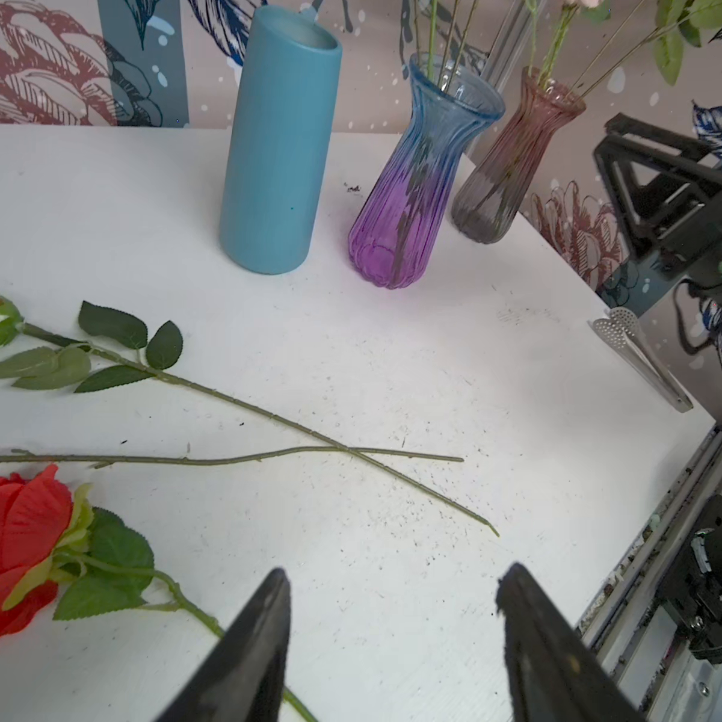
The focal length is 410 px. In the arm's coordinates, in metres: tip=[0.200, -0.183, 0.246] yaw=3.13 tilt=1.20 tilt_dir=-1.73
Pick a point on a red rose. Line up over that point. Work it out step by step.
Red rose: pixel (7, 517)
Going straight down, the gripper lands at: (262, 677)
Offset right in the image ≈ -0.154 m
Offset up in the image ≈ 0.060 m
Image right, in the arm's axes = (cos(yaw), sin(yaw)) = (cos(3.13), sin(3.13)) = (-1.000, 0.012)
Image up, in the arm's axes = (-sin(yaw), cos(yaw)) = (-0.012, -1.000)
Move = offset right × image right + offset up × image up = -0.154 × (-1.000, 0.012) + 0.060 × (-0.012, -1.000) = (0.153, -0.062) m
New position = tip + move = (0.200, -0.183) + (0.153, -0.062) = (0.353, -0.245) m
Distance to move = √(0.153² + (-0.062)²) = 0.165 m
Lined up already (within 0.02 m)? 0.165 ≥ 0.02, so no
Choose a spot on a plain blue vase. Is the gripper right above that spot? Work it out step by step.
Plain blue vase: pixel (284, 114)
Going straight down, the gripper lands at: (262, 677)
Offset right in the image ≈ -0.071 m, ignoring height (the point only appears right of the landing spot because of the viewpoint)
Offset up in the image ≈ 0.339 m
Image right, in the arm's axes = (cos(yaw), sin(yaw)) = (cos(3.13), sin(3.13)) = (-1.000, 0.012)
Image up, in the arm's axes = (-sin(yaw), cos(yaw)) = (-0.012, -1.000)
Move = offset right × image right + offset up × image up = -0.071 × (-1.000, 0.012) + 0.339 × (-0.012, -1.000) = (0.067, -0.340) m
New position = tip + move = (0.200, -0.183) + (0.067, -0.340) = (0.267, -0.523) m
Distance to move = √(0.067² + (-0.340)²) = 0.347 m
Lined up (within 0.02 m)? 0.347 ≥ 0.02, so no
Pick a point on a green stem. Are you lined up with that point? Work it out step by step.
Green stem: pixel (31, 329)
Going straight down, the gripper lands at: (262, 677)
Offset right in the image ≈ -0.224 m
Offset up in the image ≈ 0.208 m
Image right, in the arm's axes = (cos(yaw), sin(yaw)) = (cos(3.13), sin(3.13)) = (-1.000, 0.012)
Image up, in the arm's axes = (-sin(yaw), cos(yaw)) = (-0.012, -1.000)
Move = offset right × image right + offset up × image up = -0.224 × (-1.000, 0.012) + 0.208 × (-0.012, -1.000) = (0.222, -0.211) m
New position = tip + move = (0.200, -0.183) + (0.222, -0.211) = (0.422, -0.394) m
Distance to move = √(0.222² + (-0.211)²) = 0.306 m
Lined up (within 0.02 m)? 0.306 ≥ 0.02, so no
